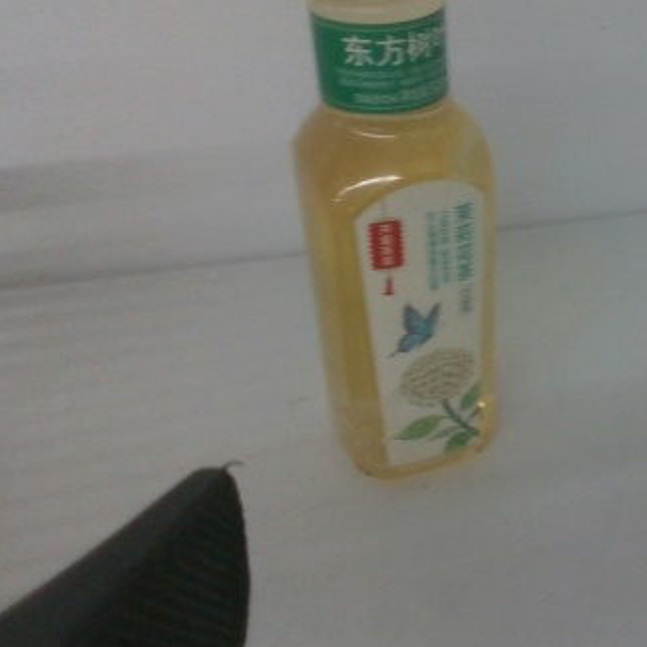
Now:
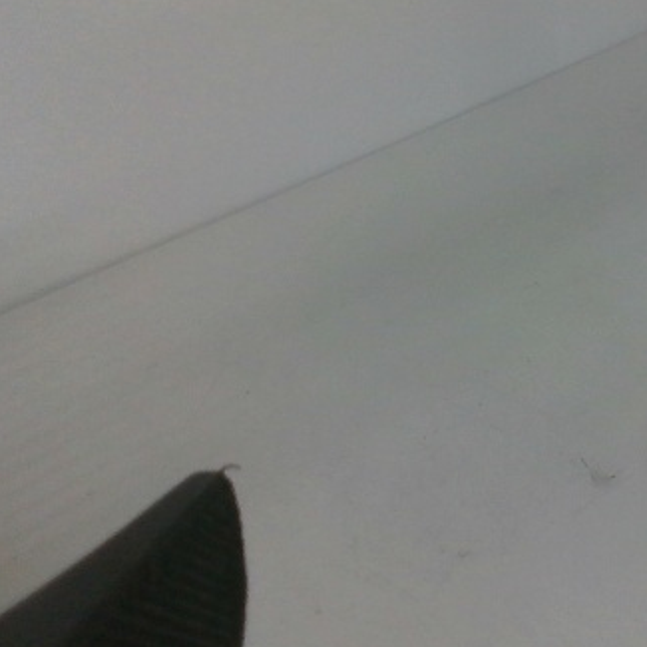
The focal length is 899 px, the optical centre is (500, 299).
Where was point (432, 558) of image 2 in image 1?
out of view
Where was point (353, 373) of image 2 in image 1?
[575, 512]
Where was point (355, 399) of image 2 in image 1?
[568, 559]
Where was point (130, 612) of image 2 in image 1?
on the gripper
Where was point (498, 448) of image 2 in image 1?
out of view
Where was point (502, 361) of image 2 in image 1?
out of view
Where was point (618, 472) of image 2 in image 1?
out of view
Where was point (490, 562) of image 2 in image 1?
out of view
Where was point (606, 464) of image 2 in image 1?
out of view
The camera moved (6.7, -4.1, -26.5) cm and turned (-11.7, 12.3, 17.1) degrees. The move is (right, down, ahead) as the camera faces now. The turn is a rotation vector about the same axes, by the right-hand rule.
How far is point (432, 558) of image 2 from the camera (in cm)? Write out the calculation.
Match in image 1: out of view, so can't triangulate
Depth by eye ≈ 51.7 cm
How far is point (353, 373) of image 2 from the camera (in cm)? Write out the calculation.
Match in image 1: (575, 512)
Lens distortion: small
Corrected for the turn = (575, 512) rotated by (11.7, -12.3, -17.1) degrees = (415, 324)
Disparity in x = 415 - 353 = 62 px
Pixels from centre = 415 - 500 = -85 px
Depth = (focal length × move right - pixels from centre × move ahead) / disparity = (899 × 6.7 - (-85) × (-26.5)) / 62 = (6023.3 - 2252.5) / 62 = 3770.8 / 62 = 60.8 cm
